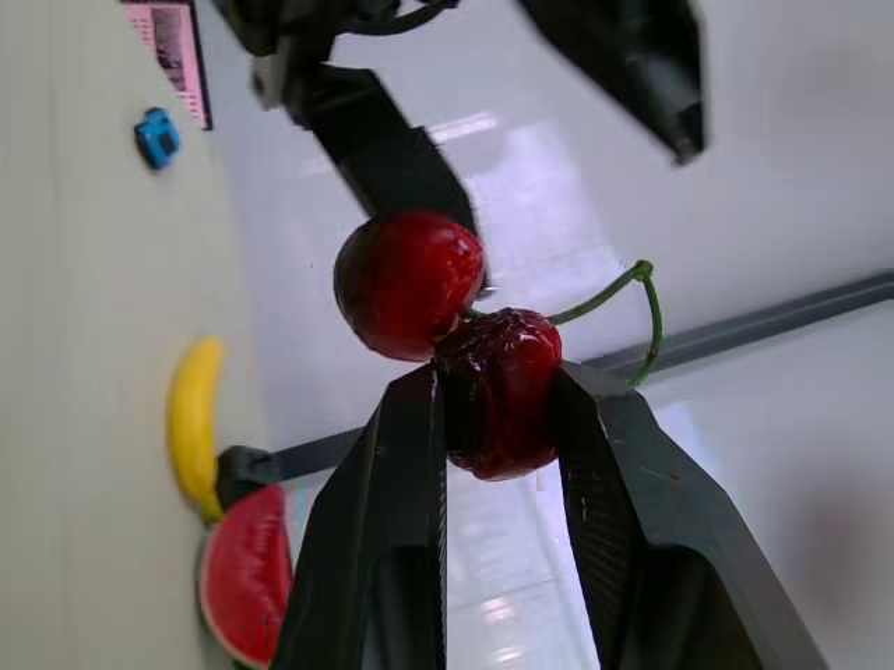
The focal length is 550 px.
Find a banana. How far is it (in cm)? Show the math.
Position in the image: (193, 384)
Edge pixels: (168, 429), (212, 429)
Size in the image = 212 − 168 = 44 px
Physical size ≈ 3.3 cm
Distance = focal length × physical size ÷ size in the image = 550 × 3.3 ÷ 44 = 41.2 cm
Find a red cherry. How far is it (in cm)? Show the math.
Position in the image: (408, 271)
Edge pixels: (362, 341), (445, 217)
Size in the image = √((445 − 362)² + (341 − 217)²) = 149 px
Physical size ≈ 2.8 cm
Distance = focal length × physical size ÷ size in the image = 550 × 2.8 ÷ 149 = 10.3 cm
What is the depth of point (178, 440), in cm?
42.3
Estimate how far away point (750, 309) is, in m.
0.914
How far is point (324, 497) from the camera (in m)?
0.067
